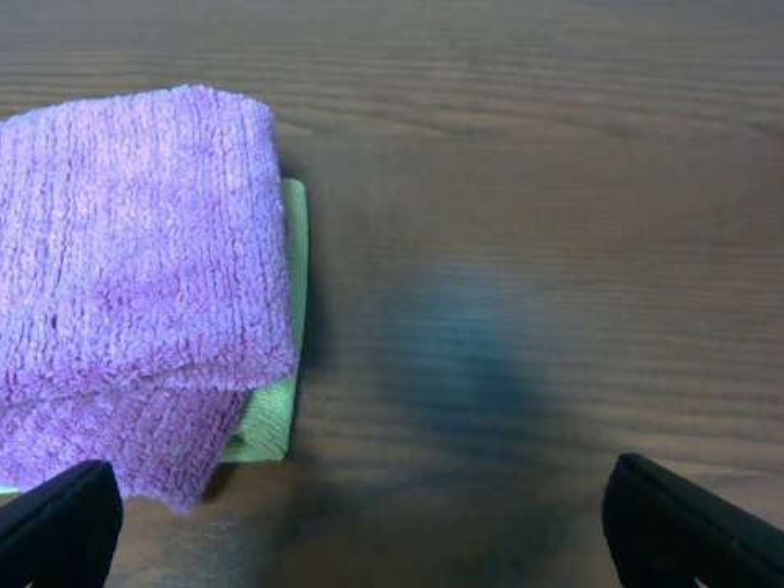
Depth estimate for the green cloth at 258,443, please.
The camera is 187 mm from the green cloth at 258,443.
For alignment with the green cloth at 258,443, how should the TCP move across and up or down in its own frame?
Aligning the claw with the green cloth at 258,443 in the end effector's frame takes 32 mm to the left and 57 mm down.
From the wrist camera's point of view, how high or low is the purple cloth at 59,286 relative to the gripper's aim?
It's 2 mm up.
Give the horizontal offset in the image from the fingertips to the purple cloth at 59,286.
Best guess: 91 mm to the left.
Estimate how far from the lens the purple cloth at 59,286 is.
It's 165 mm away.
